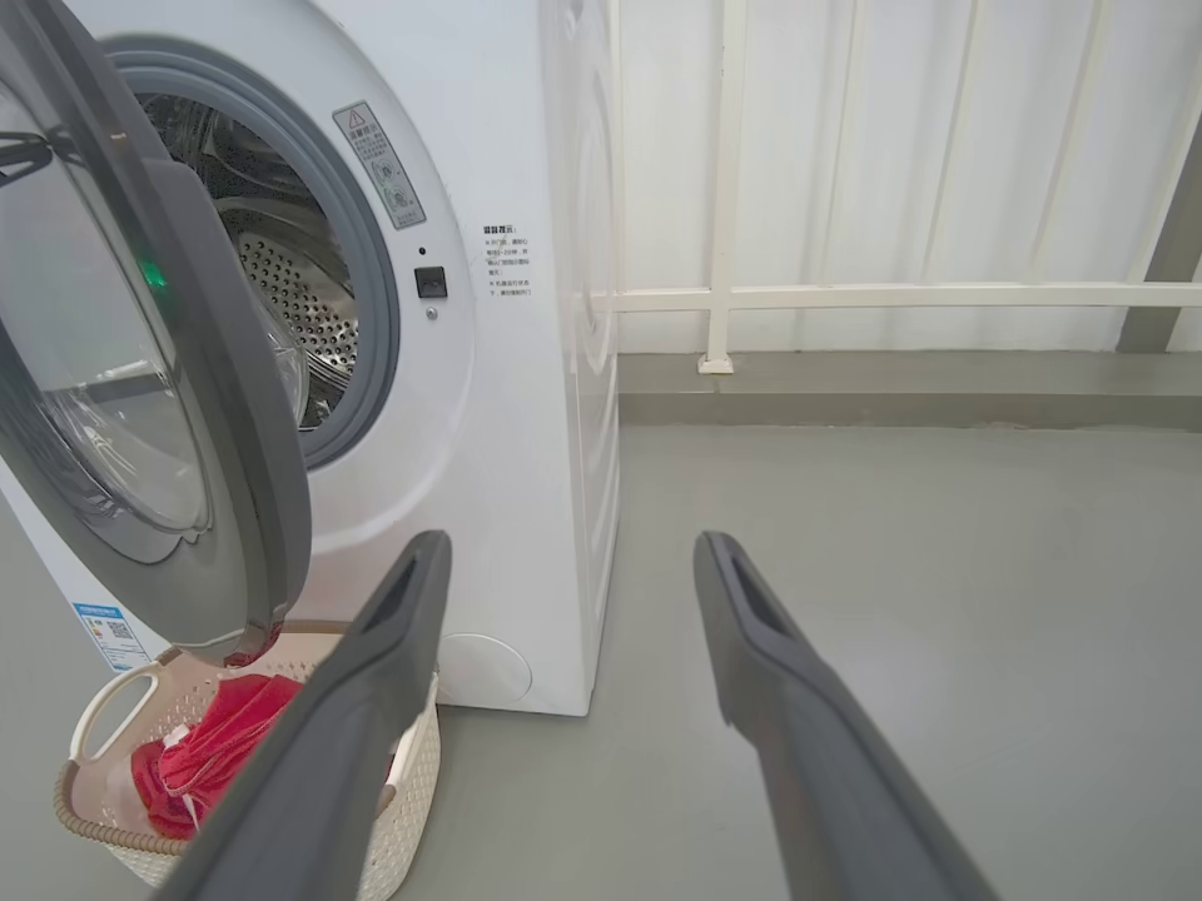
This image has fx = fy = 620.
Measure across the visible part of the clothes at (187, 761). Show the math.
Real span ≈ 16.1 cm
Edges: (148, 815), (250, 675)
Span in the image = √((250 - 148)² + (815 - 675)²) = 173 px
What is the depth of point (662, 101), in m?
1.222
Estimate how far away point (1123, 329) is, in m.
1.334
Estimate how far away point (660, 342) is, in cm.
147.2
